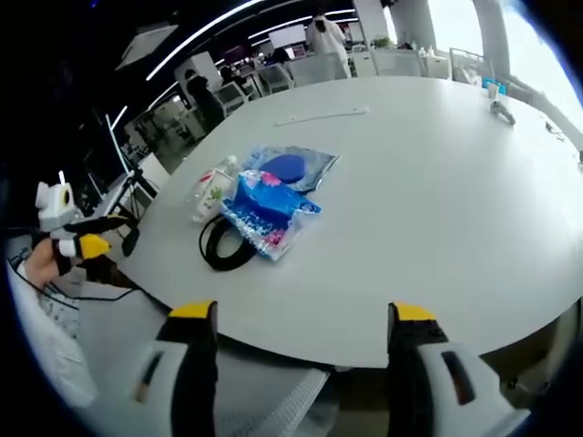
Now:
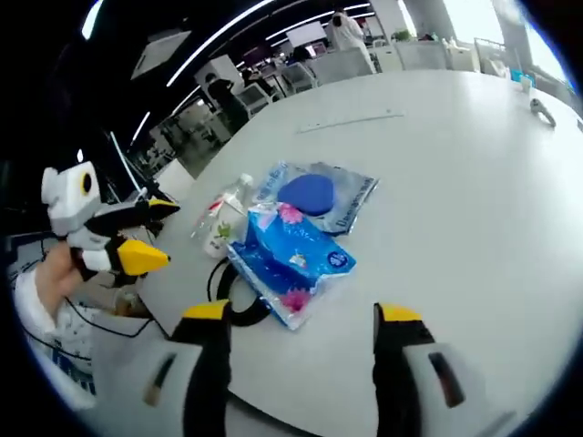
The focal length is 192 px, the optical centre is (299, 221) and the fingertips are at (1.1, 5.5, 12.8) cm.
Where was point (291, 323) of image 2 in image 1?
[273, 254]
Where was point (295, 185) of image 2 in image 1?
[273, 162]
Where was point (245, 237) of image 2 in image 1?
[235, 195]
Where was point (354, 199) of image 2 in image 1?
[319, 170]
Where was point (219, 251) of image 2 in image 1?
[211, 210]
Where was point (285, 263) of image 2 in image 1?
[269, 207]
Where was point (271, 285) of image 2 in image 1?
[255, 228]
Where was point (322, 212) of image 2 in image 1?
[295, 180]
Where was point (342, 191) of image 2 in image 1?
[311, 165]
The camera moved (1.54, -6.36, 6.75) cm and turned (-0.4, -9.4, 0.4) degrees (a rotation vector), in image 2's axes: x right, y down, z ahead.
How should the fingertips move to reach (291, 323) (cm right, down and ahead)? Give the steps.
Match in image 1: (273, 254)
Lens distortion: too large to triangulate
Depth by eye ≈ 17.9 cm
Right of the camera ≈ -0.8 cm
Down from the camera ≈ 10.7 cm
Offset = (right, down, depth) - fingertips = (-0.8, 10.7, 17.9) - (1.1, 5.5, 12.8) = (-1.9, 5.2, 5.1) cm
If I closed now, would that point be between the fingertips? no
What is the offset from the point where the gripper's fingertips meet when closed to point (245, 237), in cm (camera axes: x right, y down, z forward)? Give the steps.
Match in image 1: (235, 195)
Lens distortion: small
With the camera's turn undone = (235, 195) rotated by (0.4, 9.4, -0.4) degrees = (268, 195)
Parallax in y = 195 - 237 = -42 px
Pixels from centre = 195 - 221 = -26 px
Depth = (focal length × move down - pixels from centre × move ahead) / parallax = (192 × (-6.36) - (-26) × 6.75) / (-42) = (-1221.12 - (-175.5)) / (-42) = -1045.62 / (-42) = 24.9 cm
Right of the camera ≈ -7.2 cm
Down from the camera ≈ 2.1 cm
Offset = (right, down, depth) - fingertips = (-7.2, 2.1, 24.9) - (1.1, 5.5, 12.8) = (-8.3, -3.4, 12.1) cm
If I closed now, would that point be between the fingertips? no
